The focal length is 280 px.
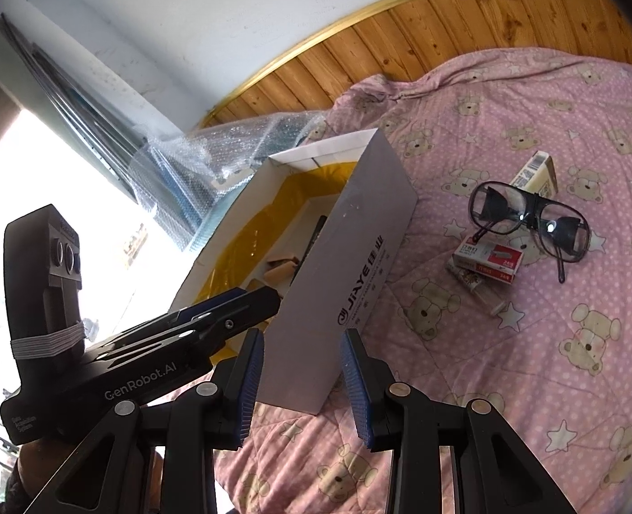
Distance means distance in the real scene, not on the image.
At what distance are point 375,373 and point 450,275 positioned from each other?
22.2 centimetres

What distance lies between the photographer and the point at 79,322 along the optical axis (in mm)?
115

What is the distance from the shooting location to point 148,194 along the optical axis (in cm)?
87.7

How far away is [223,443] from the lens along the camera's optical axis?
63mm

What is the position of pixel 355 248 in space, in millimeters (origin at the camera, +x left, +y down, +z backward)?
(-40, -9, -274)

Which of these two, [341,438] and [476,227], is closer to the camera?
[341,438]

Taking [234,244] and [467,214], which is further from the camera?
[234,244]

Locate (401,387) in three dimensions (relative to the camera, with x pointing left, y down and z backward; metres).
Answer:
(-0.027, 0.041, -0.078)

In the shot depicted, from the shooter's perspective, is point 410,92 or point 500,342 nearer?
point 500,342

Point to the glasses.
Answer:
[527,223]

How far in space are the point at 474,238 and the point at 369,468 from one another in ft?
0.816

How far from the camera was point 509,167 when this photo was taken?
0.289 meters

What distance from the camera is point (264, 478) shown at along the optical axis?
240 millimetres

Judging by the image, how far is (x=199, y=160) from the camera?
33.37 inches

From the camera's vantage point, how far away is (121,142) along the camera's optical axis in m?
0.862

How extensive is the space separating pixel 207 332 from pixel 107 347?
7.2cm

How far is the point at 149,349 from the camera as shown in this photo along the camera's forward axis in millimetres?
96

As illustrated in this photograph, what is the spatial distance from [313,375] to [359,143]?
0.267 metres
